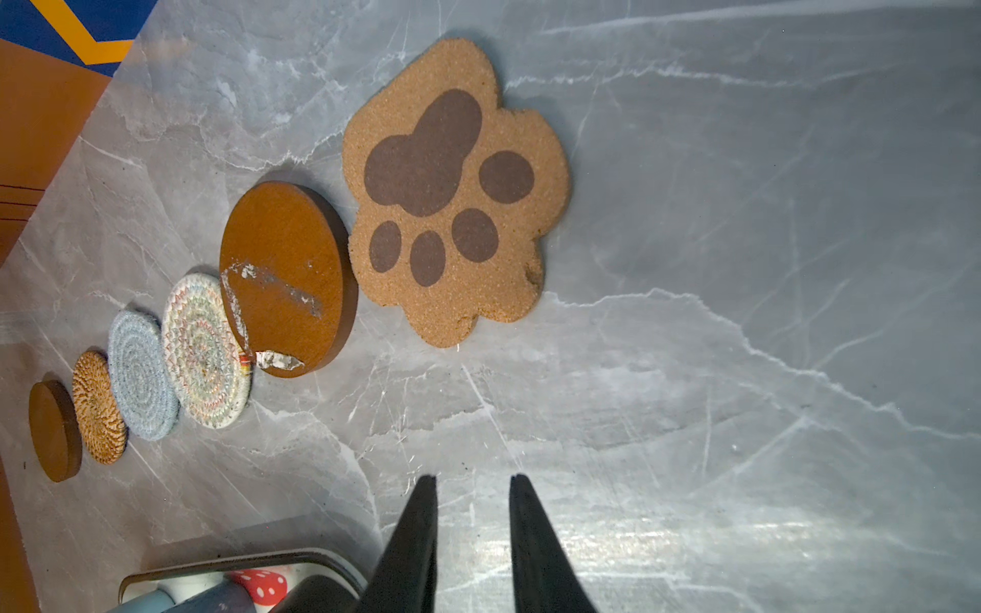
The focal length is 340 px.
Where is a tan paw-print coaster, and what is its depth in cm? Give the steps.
Position in the image: (454, 167)
Edge pixels: (363, 107), (538, 296)
Size in the image = sqrt((538 - 363)^2 + (296 - 107)^2) = 258 px
Actual size: about 12.3 cm
Depth = focal length * actual size / size in the image = 340 * 12.3 / 258 = 16.2 cm
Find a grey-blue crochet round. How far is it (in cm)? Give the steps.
Position in the image: (138, 371)
Edge pixels: (123, 310), (155, 440)
Size in the image = sqrt((155 - 123)^2 + (440 - 310)^2) = 134 px
Actual size: about 10.8 cm
Depth = focal length * actual size / size in the image = 340 * 10.8 / 134 = 27.4 cm
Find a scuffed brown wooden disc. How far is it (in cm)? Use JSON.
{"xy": [287, 277], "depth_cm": 19.9}
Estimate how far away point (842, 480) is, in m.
0.112
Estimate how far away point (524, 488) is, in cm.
8.5
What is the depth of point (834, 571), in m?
0.115
